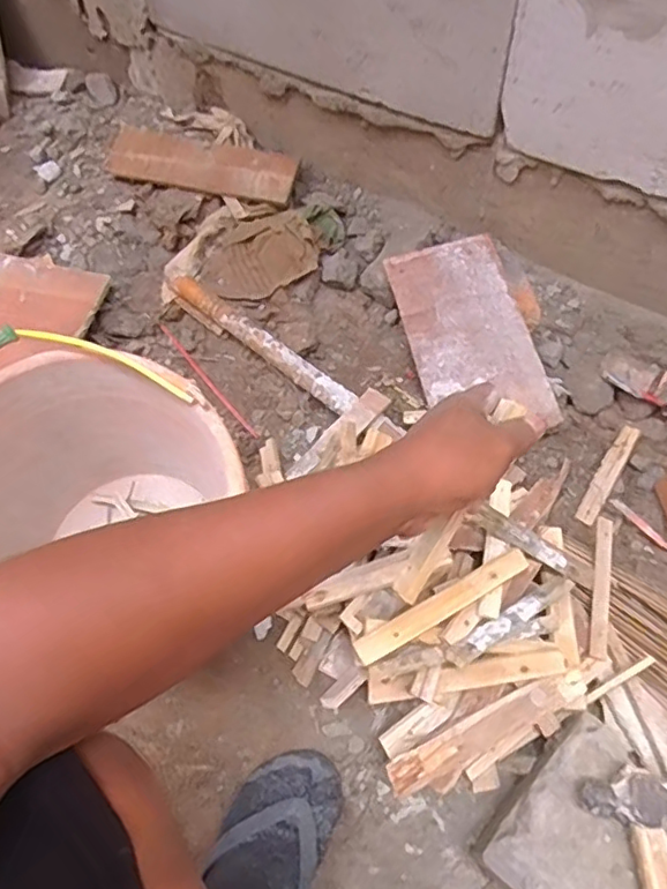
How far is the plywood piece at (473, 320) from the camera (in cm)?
92.2
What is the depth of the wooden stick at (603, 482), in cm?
85.7
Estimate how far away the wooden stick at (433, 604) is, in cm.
64.9
